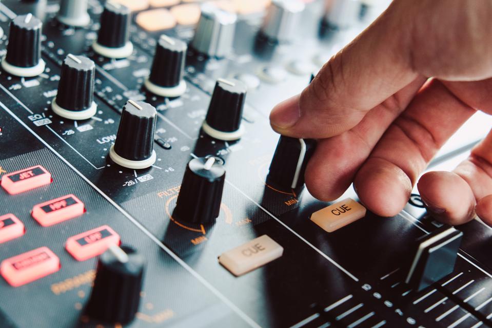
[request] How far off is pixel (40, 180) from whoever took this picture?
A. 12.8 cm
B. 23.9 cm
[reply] B
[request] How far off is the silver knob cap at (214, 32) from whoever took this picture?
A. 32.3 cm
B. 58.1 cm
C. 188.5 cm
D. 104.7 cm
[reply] A
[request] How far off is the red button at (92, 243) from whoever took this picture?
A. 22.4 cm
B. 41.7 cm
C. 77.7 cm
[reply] A
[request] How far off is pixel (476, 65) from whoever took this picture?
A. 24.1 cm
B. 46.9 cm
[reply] A
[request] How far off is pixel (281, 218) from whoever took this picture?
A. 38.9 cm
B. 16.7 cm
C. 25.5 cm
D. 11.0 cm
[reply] C
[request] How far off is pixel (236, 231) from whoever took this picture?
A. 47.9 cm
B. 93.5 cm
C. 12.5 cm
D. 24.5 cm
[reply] D
